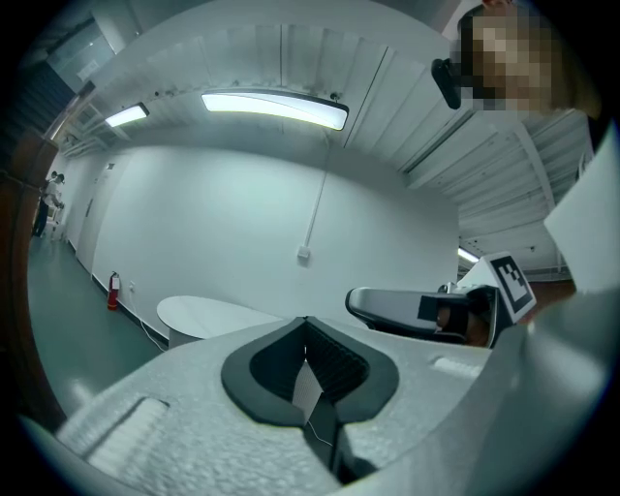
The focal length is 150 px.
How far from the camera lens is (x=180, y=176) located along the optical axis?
3.881 feet

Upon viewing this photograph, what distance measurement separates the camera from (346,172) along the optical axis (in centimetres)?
135.5

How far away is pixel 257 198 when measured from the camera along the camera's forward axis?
1.24 m

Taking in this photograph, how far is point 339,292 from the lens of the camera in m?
1.20

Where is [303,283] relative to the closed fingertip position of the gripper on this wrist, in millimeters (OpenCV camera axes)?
(-55, 252, 1075)

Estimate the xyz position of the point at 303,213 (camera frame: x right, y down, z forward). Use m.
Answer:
(-0.049, -0.288, 1.257)

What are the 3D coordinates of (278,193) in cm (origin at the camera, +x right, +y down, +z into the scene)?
(-27.8, -48.1, 125.9)

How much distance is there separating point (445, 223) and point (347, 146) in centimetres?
152.2

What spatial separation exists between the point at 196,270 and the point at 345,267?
4.342 feet

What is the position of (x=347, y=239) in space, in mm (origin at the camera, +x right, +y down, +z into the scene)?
(336, -60, 1268)

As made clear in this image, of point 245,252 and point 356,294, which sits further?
point 245,252

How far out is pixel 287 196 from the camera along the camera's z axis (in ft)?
4.14

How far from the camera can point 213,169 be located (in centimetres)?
122.8

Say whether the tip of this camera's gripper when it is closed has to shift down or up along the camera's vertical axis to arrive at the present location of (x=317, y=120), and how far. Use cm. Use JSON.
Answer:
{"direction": "up", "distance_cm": 95.1}

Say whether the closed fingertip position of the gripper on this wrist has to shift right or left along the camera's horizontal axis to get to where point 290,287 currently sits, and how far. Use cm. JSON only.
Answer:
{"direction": "left", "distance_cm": 16.6}

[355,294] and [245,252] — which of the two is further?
[245,252]

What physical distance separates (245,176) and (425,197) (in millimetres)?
2023

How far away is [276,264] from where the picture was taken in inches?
46.51

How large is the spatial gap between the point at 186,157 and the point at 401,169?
249.2cm

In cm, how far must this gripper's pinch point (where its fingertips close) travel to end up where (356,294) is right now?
4.1

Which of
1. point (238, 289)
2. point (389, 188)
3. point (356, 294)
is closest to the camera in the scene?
point (356, 294)

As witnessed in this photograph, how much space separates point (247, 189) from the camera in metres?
1.24

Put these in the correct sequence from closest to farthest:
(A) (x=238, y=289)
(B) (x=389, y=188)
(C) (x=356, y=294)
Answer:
(C) (x=356, y=294)
(A) (x=238, y=289)
(B) (x=389, y=188)

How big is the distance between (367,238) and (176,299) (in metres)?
1.57

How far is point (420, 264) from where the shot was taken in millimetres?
1321

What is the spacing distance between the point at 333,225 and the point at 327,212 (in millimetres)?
126
